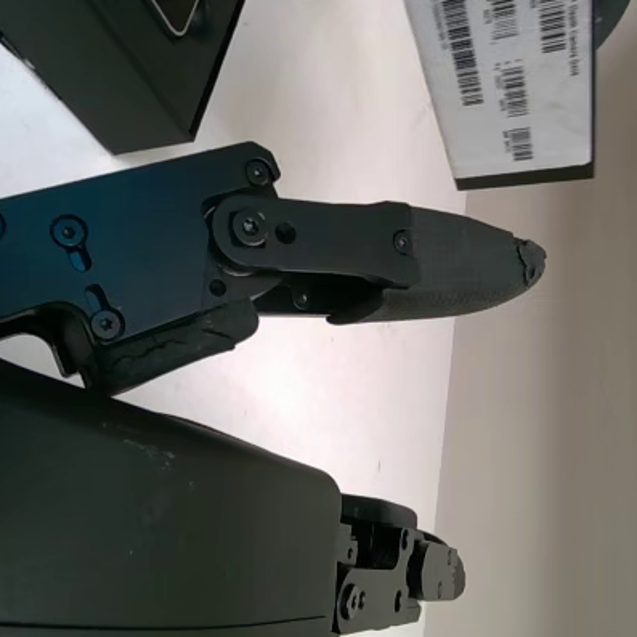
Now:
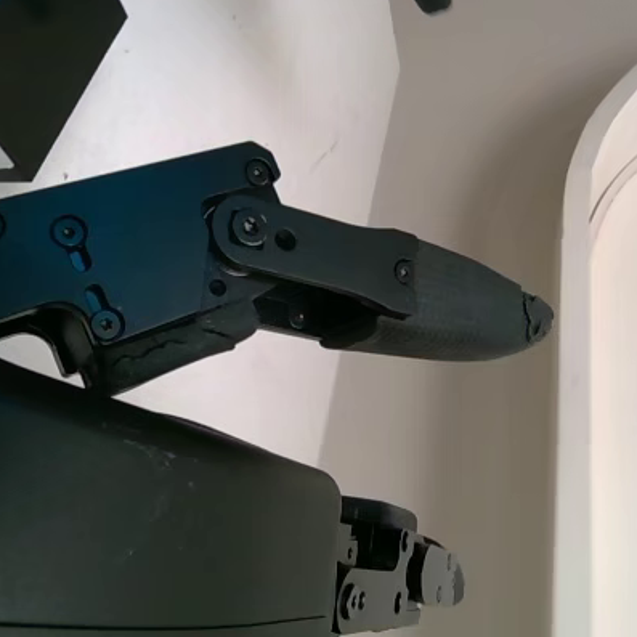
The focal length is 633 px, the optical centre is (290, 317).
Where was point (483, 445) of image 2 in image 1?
[610, 390]
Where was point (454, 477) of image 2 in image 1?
[582, 425]
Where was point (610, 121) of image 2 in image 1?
out of view
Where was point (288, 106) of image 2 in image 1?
[385, 61]
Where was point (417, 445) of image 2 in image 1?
[539, 395]
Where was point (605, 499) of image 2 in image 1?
out of view
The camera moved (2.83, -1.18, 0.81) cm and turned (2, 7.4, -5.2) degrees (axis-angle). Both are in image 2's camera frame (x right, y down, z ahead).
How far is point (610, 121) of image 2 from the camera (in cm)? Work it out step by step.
Same point in image 1: out of view, so can't triangulate
Depth by eye ≈ 67.8 cm
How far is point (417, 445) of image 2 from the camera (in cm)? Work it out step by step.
Same point in image 1: (539, 395)
Lens distortion: small
Without the rotation = (539, 395) rotated by (-2, -7.4, 5.2) degrees = (441, 432)
Shift in x = 441 − 417 = 24 px
Pixels from centre = 441 − 290 = 151 px
Depth = (focal length × move right − pixels from centre × move ahead) ÷ shift = (633 × 2.83 − 151 × 0.81) ÷ 24 = (1791.39 − 122.31) ÷ 24 = 1669.08 ÷ 24 = 69.5 cm
